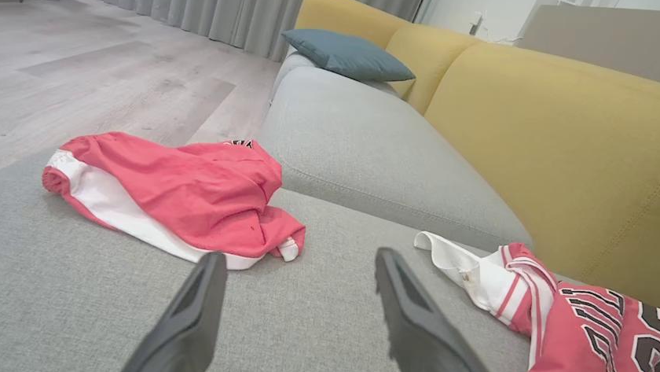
(1) How far back from the lens is pixel column 464, row 49 (m)? Roughly is fine.
Solution: Pixel column 464, row 49 sits about 1.6 m away.
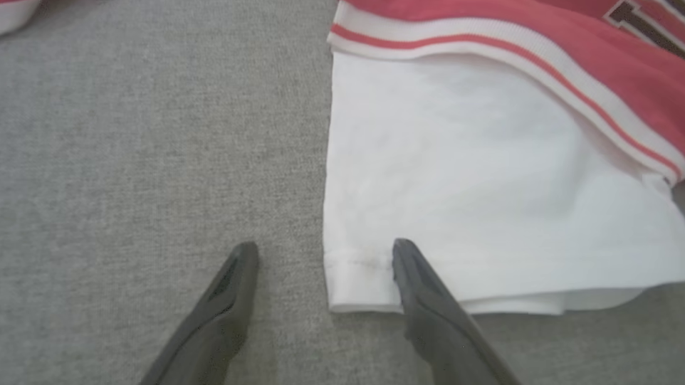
(2) How far back from the lens is pixel column 535, row 243 (m)? Roughly is fine.
Solution: Pixel column 535, row 243 sits about 0.1 m away.
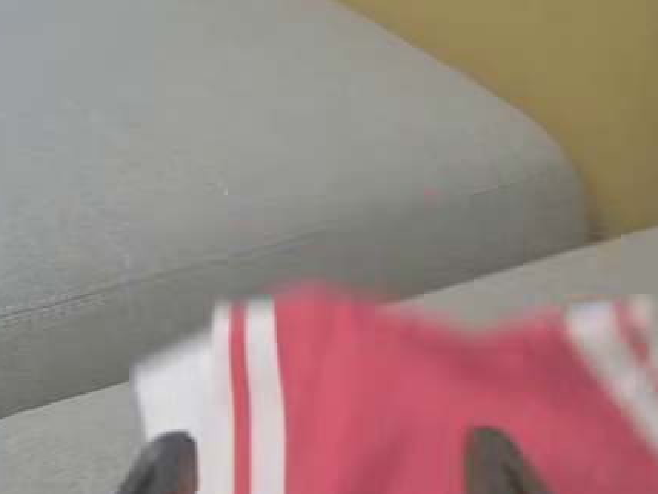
(3) How far back from the lens is pixel column 166, row 43 (m)? Roughly is fine.
Solution: Pixel column 166, row 43 sits about 0.7 m away.
